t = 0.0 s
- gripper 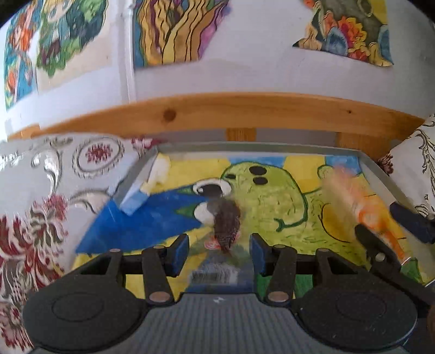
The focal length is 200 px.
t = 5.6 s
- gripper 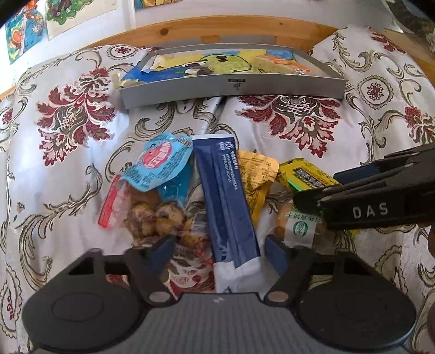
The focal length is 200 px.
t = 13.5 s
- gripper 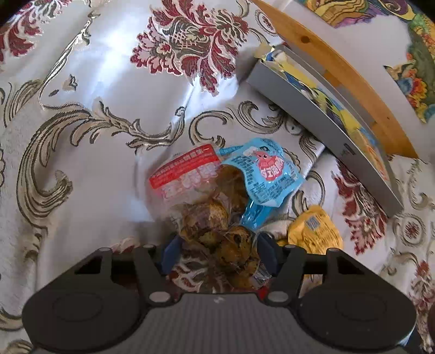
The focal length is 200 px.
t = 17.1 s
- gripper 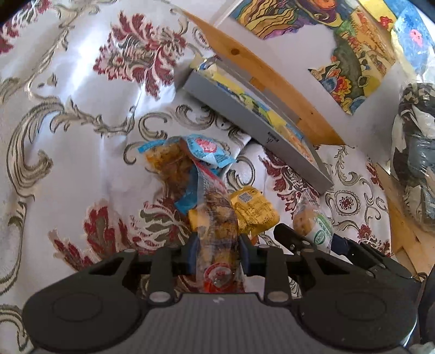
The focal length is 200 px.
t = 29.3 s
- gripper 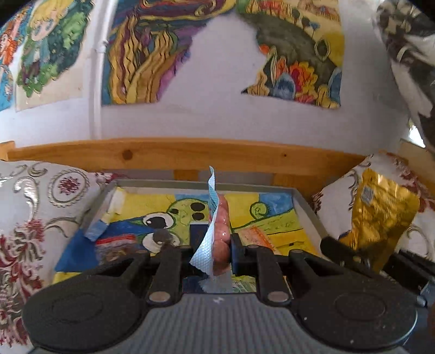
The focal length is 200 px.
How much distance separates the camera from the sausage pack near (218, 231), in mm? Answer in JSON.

{"result_mm": 133}

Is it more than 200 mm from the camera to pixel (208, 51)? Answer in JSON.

{"result": true}

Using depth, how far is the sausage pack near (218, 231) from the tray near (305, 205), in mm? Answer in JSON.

{"result_mm": 249}

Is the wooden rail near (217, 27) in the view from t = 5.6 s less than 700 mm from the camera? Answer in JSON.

{"result": true}

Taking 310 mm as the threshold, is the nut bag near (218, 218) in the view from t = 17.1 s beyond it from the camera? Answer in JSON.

{"result": false}

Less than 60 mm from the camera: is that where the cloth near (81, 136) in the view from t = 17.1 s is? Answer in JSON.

{"result": false}

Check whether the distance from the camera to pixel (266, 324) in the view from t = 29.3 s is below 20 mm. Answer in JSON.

{"result": false}

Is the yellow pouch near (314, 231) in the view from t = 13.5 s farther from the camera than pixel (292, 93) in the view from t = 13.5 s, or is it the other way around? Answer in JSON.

{"result": "pixel (292, 93) in the view from t = 13.5 s"}

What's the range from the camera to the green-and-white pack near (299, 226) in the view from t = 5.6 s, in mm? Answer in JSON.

{"result_mm": 154}

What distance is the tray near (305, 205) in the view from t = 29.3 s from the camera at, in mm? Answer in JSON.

{"result_mm": 331}

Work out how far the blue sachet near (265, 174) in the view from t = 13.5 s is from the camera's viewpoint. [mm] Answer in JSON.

{"result_mm": 163}

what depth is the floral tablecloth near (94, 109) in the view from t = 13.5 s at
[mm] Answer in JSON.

{"result_mm": 130}

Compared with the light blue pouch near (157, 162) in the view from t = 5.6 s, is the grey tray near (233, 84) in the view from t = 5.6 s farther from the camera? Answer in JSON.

{"result": true}

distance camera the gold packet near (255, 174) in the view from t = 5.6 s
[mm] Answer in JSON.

{"result_mm": 190}

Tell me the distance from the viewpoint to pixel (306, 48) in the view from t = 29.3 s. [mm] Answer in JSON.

{"result_mm": 326}

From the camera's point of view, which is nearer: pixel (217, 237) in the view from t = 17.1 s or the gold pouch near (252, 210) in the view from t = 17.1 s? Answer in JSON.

{"result": "pixel (217, 237) in the view from t = 17.1 s"}

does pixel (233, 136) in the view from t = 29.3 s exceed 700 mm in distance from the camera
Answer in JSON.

{"result": false}

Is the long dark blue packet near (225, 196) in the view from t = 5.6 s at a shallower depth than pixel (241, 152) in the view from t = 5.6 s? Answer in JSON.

{"result": true}

